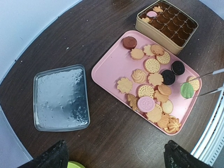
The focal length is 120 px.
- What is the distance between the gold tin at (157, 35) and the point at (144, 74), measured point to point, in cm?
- roughly 13.7 cm
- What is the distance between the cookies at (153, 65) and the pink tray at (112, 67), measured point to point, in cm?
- roughly 12.0 cm
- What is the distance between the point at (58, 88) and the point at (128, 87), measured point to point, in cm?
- roughly 20.9 cm
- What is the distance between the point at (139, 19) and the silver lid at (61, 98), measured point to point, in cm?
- roughly 34.2 cm
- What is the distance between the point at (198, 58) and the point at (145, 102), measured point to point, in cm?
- roughly 27.4 cm
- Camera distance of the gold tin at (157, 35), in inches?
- roughly 12.8 in
